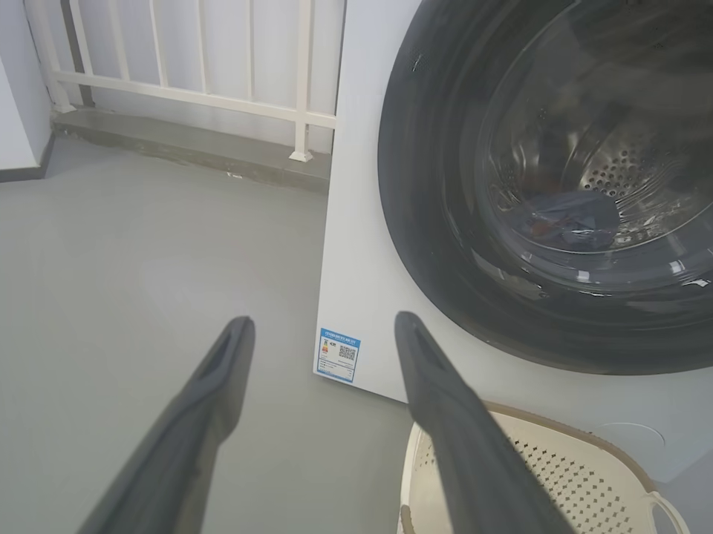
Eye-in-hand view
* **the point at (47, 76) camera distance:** 50.9 inches
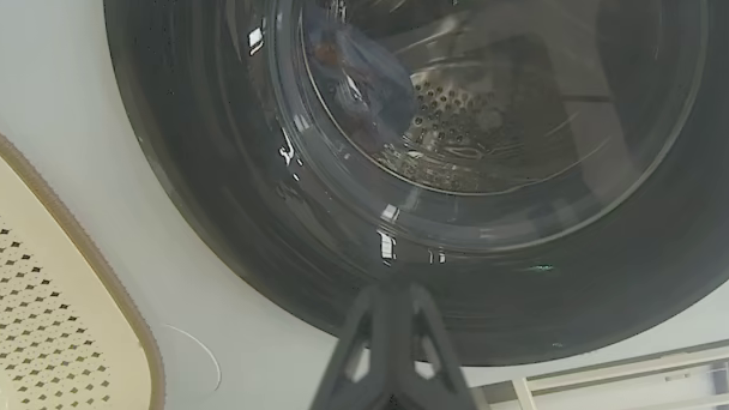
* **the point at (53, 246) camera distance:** 18.8 inches
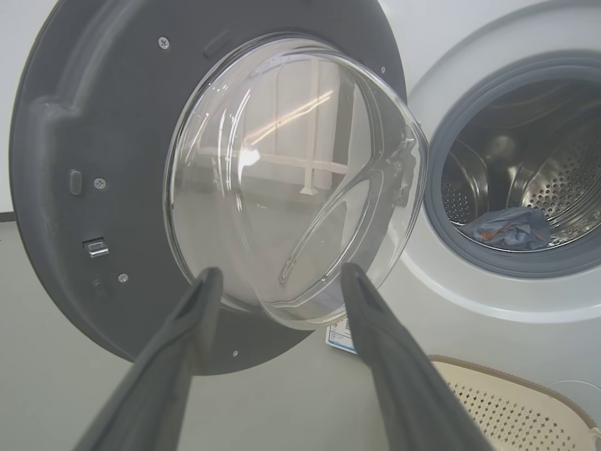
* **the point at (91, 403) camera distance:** 20.5 inches
